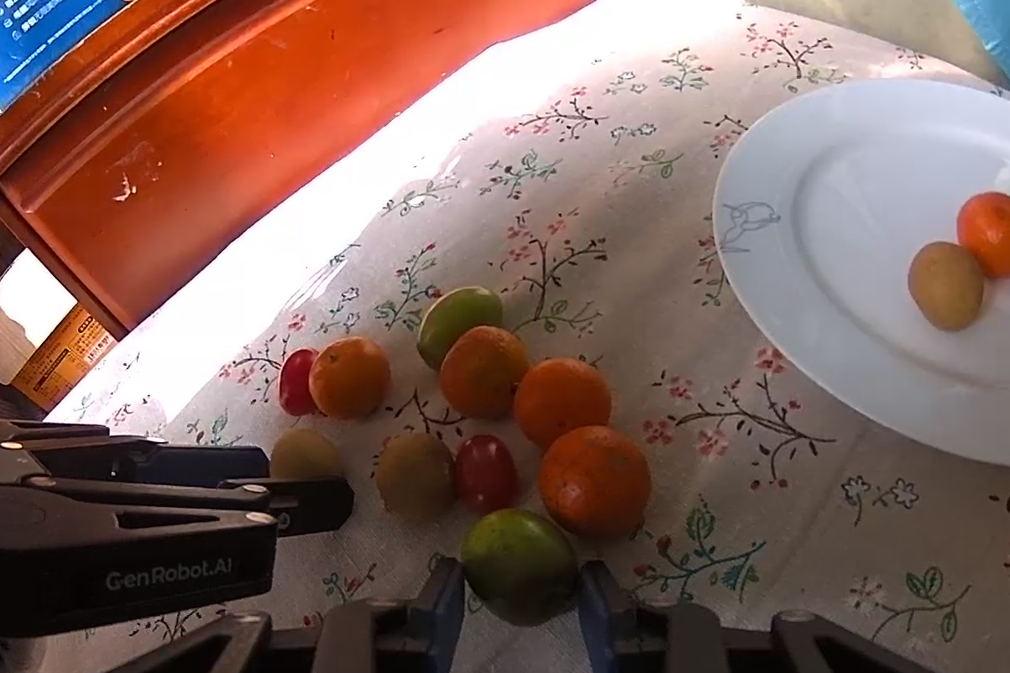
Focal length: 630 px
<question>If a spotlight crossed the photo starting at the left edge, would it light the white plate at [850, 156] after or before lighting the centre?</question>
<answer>after</answer>
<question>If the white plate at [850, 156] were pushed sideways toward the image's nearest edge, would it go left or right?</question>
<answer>right</answer>
